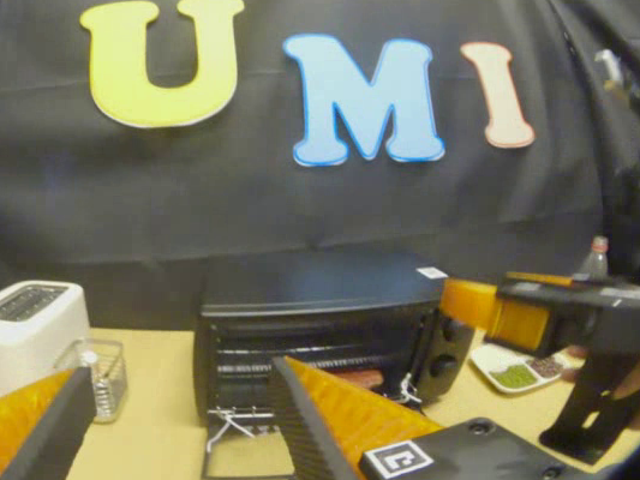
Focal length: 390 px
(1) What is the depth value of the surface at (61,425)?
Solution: 0.089 m
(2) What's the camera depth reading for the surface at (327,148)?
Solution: 0.776 m
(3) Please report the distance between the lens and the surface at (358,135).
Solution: 0.794 m
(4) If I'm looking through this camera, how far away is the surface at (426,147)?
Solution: 0.847 m
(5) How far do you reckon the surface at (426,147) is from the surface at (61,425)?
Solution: 0.879 m
